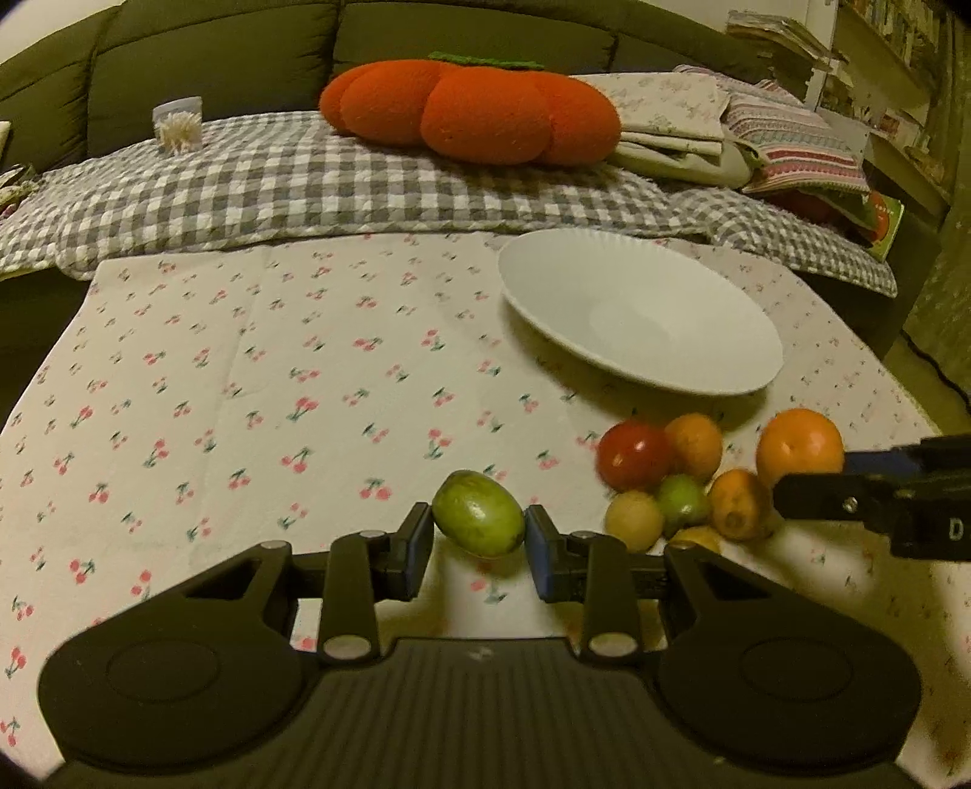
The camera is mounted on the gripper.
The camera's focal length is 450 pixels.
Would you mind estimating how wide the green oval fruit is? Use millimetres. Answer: 34 millimeters
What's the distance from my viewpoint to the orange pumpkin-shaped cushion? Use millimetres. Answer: 355 millimeters
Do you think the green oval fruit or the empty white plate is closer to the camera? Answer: the green oval fruit
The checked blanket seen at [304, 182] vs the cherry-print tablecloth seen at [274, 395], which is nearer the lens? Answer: the cherry-print tablecloth
